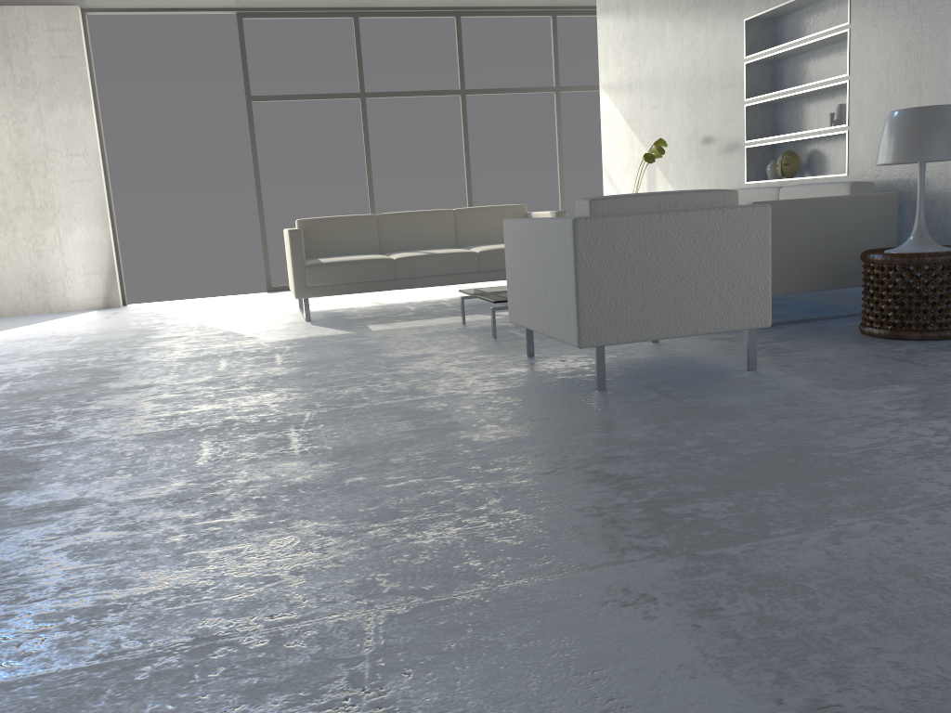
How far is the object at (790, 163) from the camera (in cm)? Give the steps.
Endpoints: (789, 149), (789, 178)
Real size: about 17.2 cm
Apparent size = 178 - 149 = 29 px
Focal length: about 820 px
Distance from the camera = focal length * real size / apparent size = 820 * 17.2 / 29 = 486.3 cm
